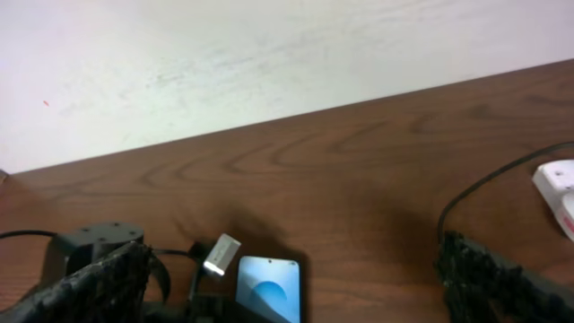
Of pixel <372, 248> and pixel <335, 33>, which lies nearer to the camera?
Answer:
Pixel <372, 248>.
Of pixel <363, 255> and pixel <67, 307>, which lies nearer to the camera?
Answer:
Pixel <67, 307>.
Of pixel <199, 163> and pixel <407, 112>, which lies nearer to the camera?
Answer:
Pixel <407, 112>.
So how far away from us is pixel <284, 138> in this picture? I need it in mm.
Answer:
547 mm.
